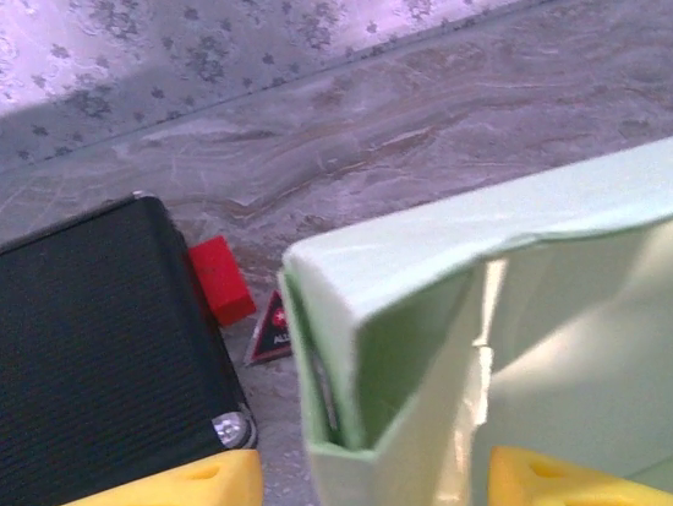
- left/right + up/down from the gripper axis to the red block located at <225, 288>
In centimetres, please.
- 10.7 cm to the left, 7.6 cm down
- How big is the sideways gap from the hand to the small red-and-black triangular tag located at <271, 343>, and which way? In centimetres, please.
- 7.4 cm to the left
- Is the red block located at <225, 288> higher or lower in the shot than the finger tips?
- Higher
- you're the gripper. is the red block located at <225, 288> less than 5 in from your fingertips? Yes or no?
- No
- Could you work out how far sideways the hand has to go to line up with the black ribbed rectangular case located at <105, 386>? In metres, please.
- 0.158 m to the left
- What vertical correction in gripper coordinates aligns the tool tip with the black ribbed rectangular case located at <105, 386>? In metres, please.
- 0.100 m down
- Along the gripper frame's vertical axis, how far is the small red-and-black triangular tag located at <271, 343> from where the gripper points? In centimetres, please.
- 11.4 cm down
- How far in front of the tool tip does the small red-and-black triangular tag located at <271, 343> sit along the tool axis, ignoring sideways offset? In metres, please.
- 0.236 m
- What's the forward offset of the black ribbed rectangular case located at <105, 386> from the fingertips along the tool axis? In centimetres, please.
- 16.2 cm
